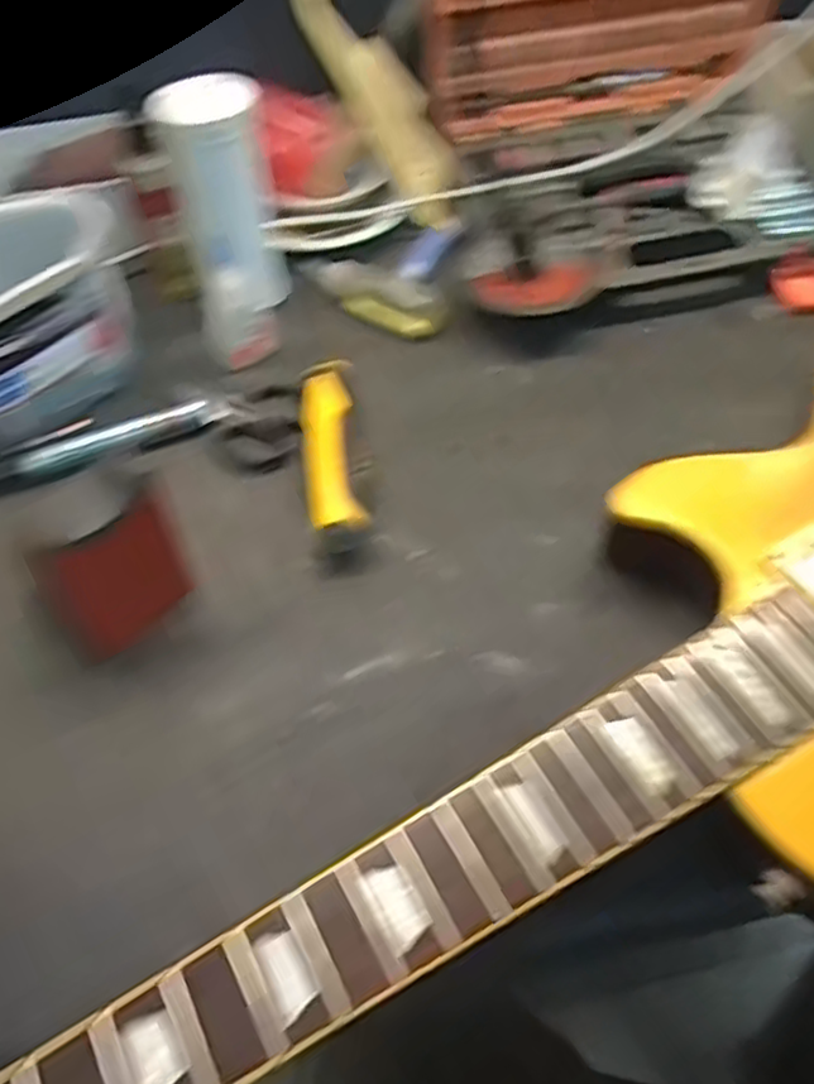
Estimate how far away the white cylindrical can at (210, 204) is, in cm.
52.1
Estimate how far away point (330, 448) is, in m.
0.467
